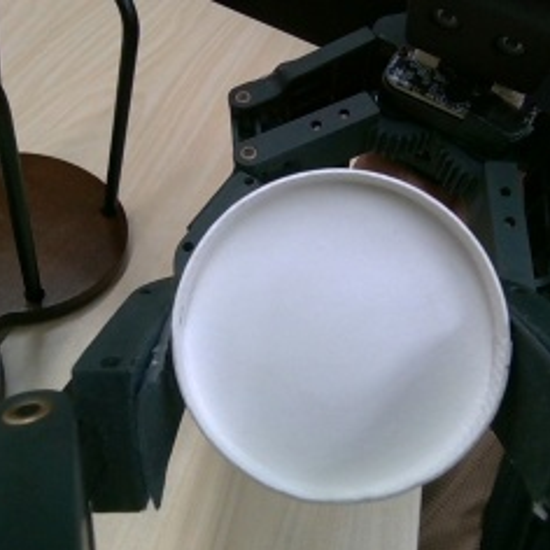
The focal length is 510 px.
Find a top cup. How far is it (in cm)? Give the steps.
Pixel: (343, 322)
Opposite edges: (173, 335), (506, 335)
Span in the image = 506 - 173 = 333 px
Real span ≈ 5.3 cm
Depth = focal length · real span / span in the image = 510 · 5.3 / 333 = 8.1 cm
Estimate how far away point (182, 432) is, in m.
0.221
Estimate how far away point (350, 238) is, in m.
0.084
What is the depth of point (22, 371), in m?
0.216
